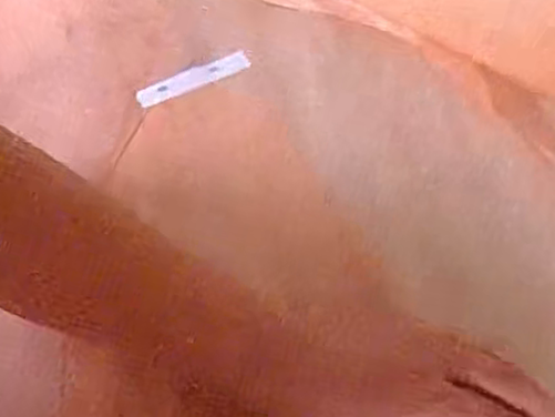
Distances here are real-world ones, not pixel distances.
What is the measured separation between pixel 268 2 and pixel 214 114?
9.1cm

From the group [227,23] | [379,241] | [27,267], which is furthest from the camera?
[227,23]

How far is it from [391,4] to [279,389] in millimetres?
250

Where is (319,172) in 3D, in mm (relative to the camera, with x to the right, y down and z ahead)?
(24, -21, 457)

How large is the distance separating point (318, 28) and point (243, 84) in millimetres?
62

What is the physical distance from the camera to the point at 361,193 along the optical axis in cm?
45.0

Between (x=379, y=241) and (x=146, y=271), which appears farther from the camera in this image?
(x=379, y=241)

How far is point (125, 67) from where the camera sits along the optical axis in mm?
482

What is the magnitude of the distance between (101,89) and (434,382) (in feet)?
0.847

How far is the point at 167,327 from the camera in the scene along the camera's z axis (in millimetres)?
360

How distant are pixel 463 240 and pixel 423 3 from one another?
0.145 metres

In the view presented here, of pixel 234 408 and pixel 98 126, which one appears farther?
pixel 98 126

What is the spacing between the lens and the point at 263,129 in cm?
46.8

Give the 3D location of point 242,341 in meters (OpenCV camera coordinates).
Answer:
(-0.016, 0.059, 0.360)

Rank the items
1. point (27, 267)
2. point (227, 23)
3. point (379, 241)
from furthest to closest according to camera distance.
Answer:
1. point (227, 23)
2. point (379, 241)
3. point (27, 267)

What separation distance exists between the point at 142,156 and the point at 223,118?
0.053 meters

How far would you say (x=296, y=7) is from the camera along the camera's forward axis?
19.88 inches

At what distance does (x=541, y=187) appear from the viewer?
1.431 ft

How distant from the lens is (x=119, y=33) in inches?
19.48

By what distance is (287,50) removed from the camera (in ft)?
1.605

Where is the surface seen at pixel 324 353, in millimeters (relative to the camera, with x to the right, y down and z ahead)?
(20, 63, 357)

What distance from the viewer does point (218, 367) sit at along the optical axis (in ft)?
1.180
